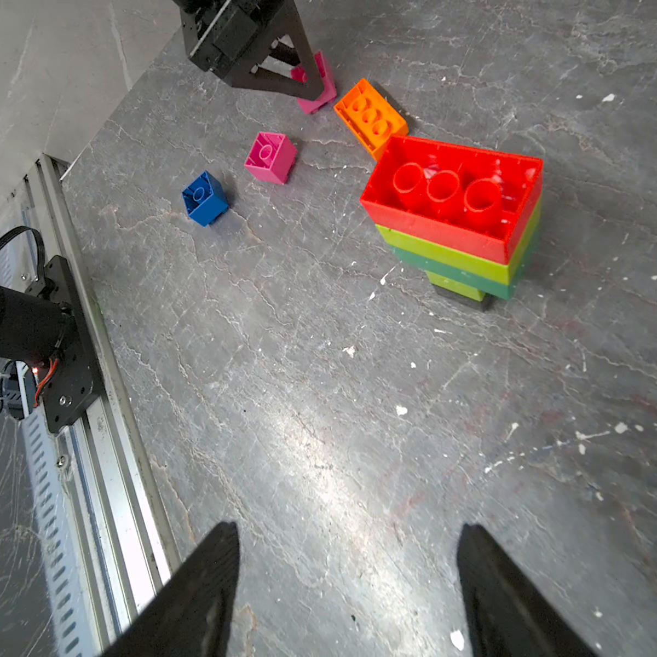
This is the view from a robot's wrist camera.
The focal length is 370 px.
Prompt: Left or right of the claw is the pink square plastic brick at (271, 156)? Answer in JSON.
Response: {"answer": "left"}

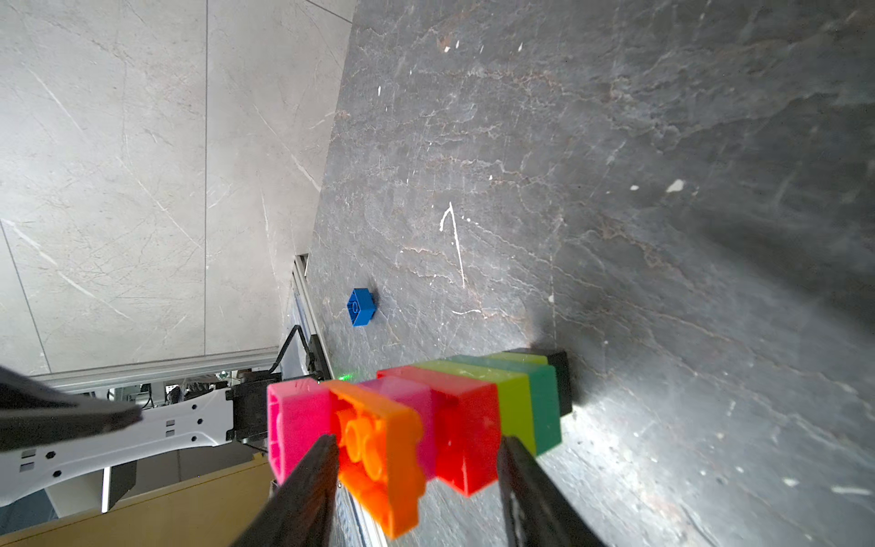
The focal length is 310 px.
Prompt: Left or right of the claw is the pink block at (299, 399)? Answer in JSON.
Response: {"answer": "left"}

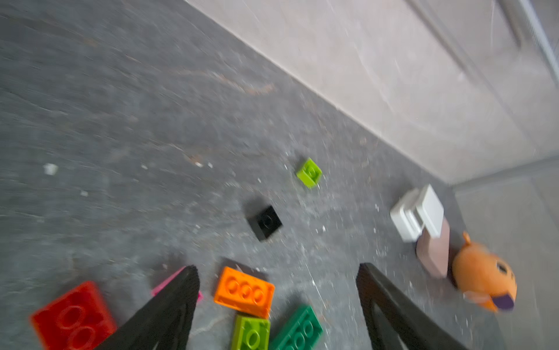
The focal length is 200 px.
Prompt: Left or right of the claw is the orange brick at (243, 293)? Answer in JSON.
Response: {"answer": "left"}

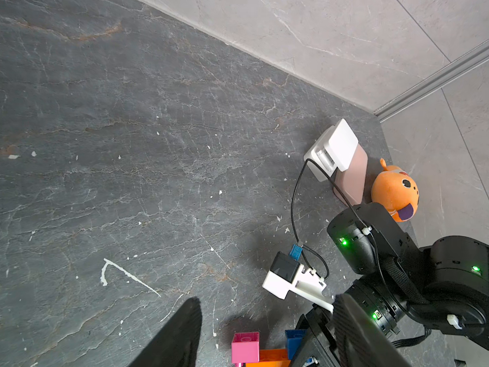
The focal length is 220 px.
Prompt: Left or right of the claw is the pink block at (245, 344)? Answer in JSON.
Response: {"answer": "left"}

